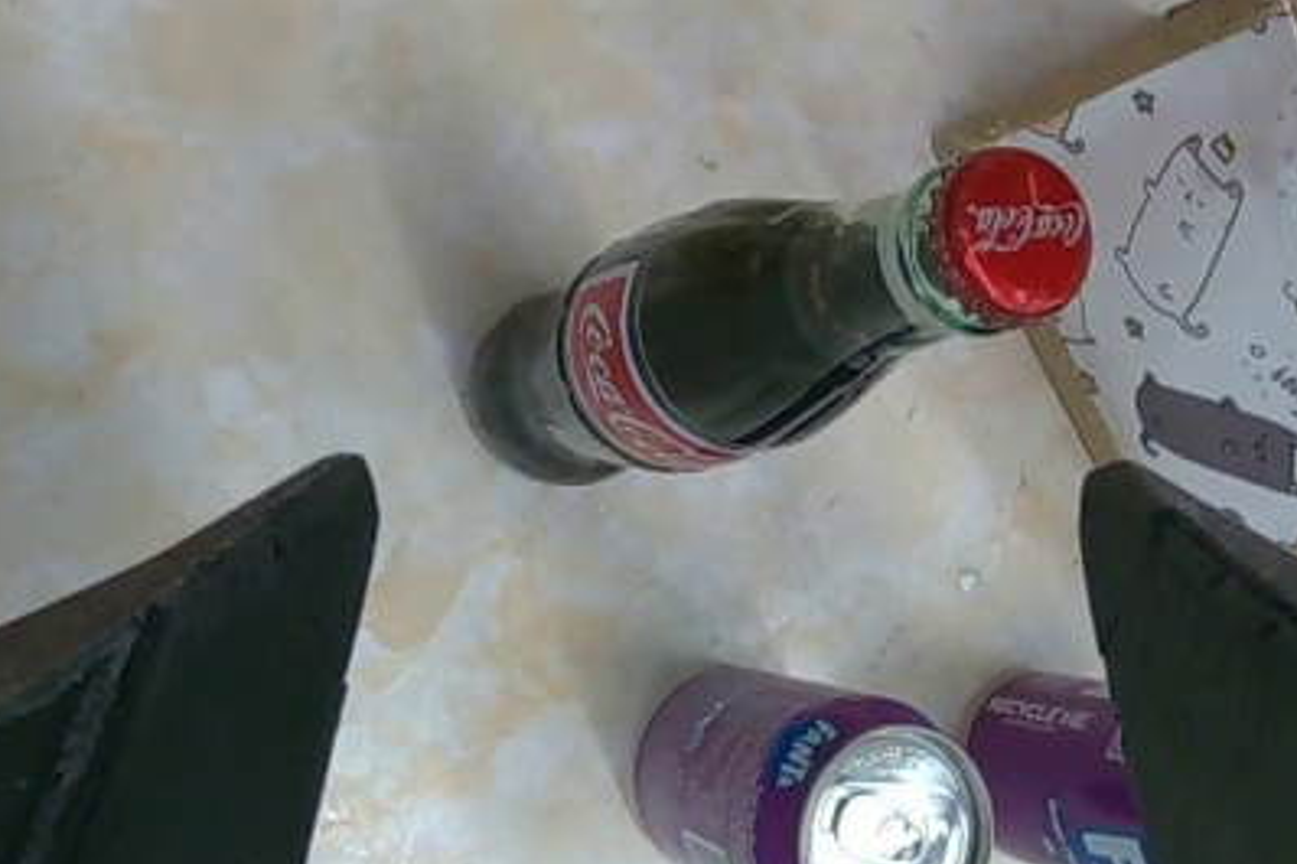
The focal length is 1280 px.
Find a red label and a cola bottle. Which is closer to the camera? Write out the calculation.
Red label: pixel (597, 360), depth ~ 28.4 cm
Cola bottle: pixel (744, 321), depth ~ 24.3 cm
Comparison: 24.3 < 28.4
Answer: cola bottle
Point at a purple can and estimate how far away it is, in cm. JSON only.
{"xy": [1047, 735], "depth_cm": 40.8}
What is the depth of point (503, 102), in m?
0.418
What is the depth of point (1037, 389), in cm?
48.6
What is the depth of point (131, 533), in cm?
35.6
